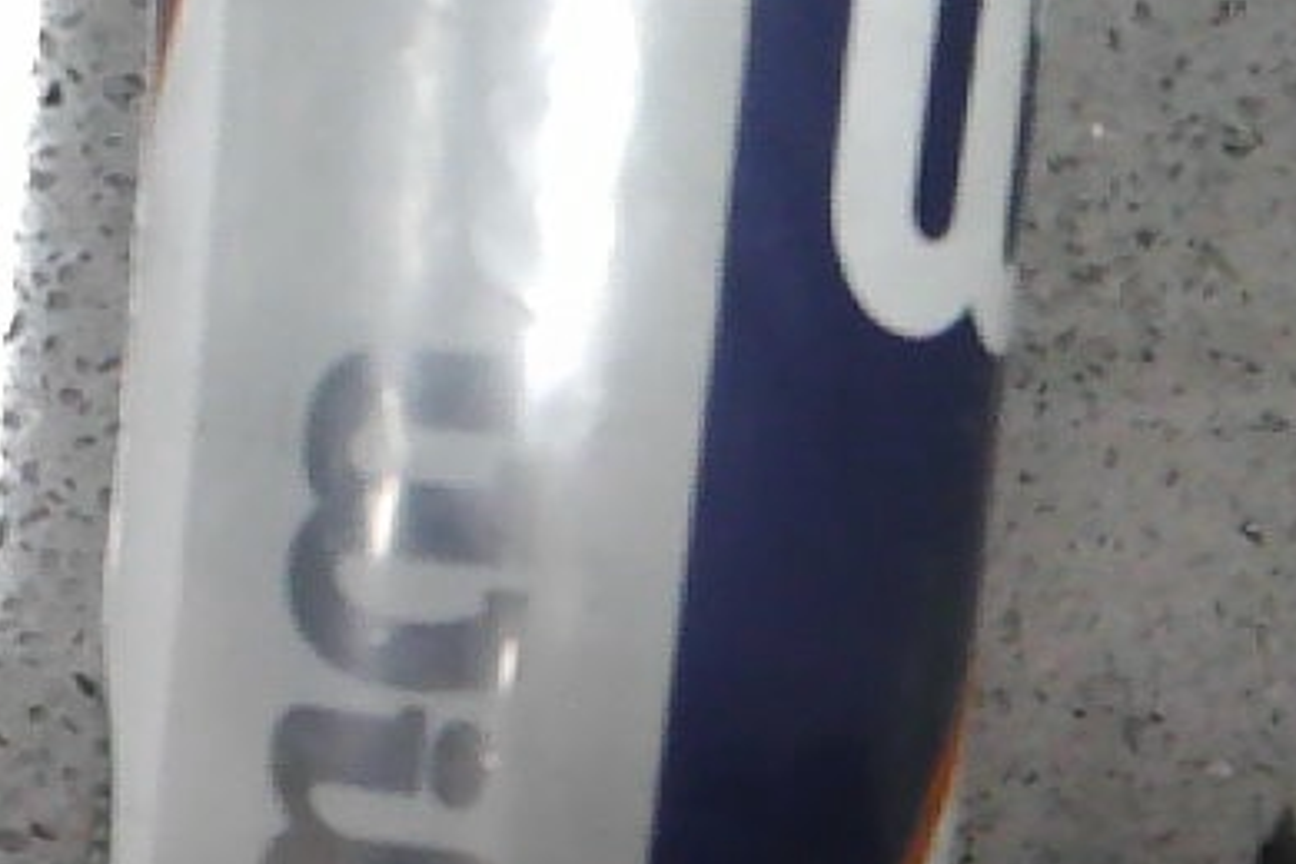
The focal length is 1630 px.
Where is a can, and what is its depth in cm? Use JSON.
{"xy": [586, 134], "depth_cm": 8.1}
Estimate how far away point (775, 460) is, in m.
0.084
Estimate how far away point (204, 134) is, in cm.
8.6
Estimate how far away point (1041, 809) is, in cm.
19.4
